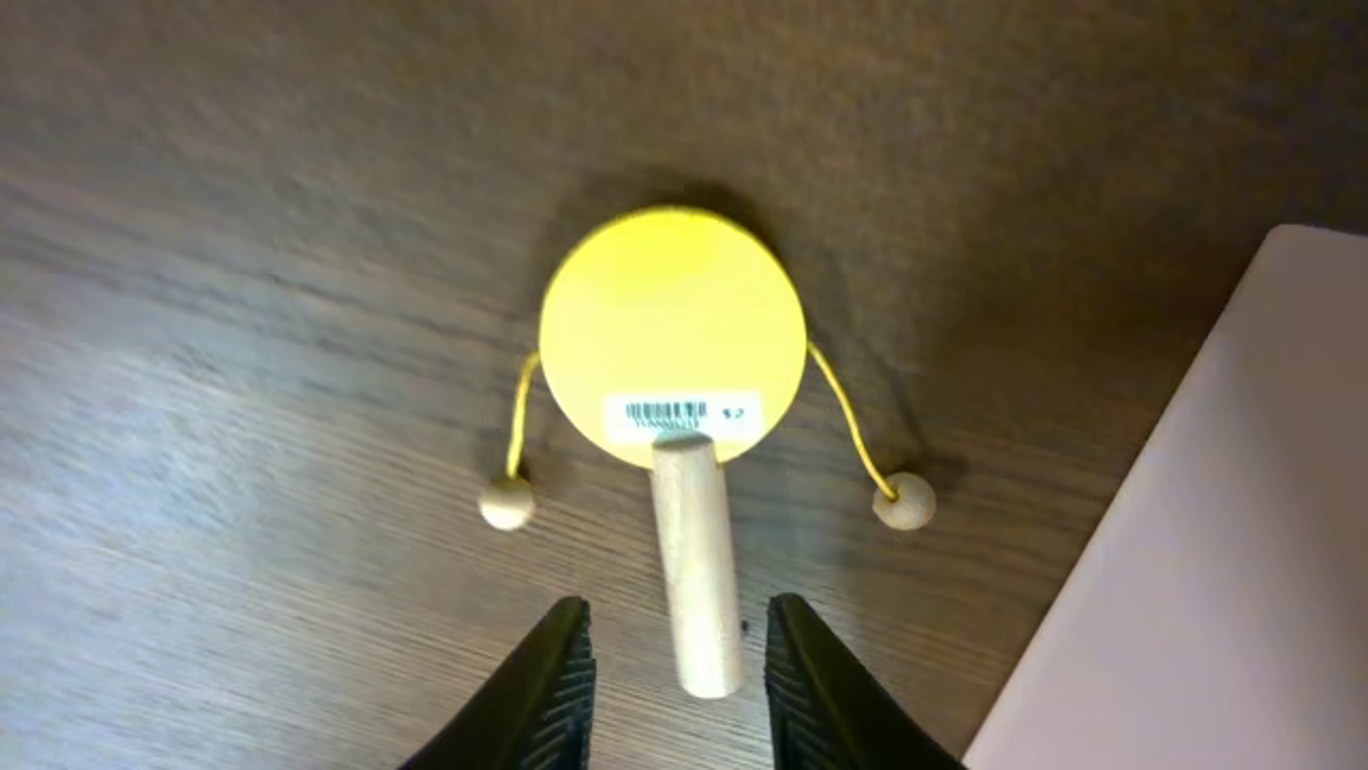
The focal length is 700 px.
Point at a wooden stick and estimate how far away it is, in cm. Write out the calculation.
Pixel: (691, 520)
Edge pixels: (665, 573), (731, 564)
Apparent span = √((731 − 665)² + (573 − 564)²) = 67 px
Physical span ≈ 1.4 cm
Depth = focal length × physical span / apparent span = 700 × 1.4 / 67 = 14.6 cm
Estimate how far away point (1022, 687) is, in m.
0.161
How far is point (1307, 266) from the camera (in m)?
0.118
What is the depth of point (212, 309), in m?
0.144
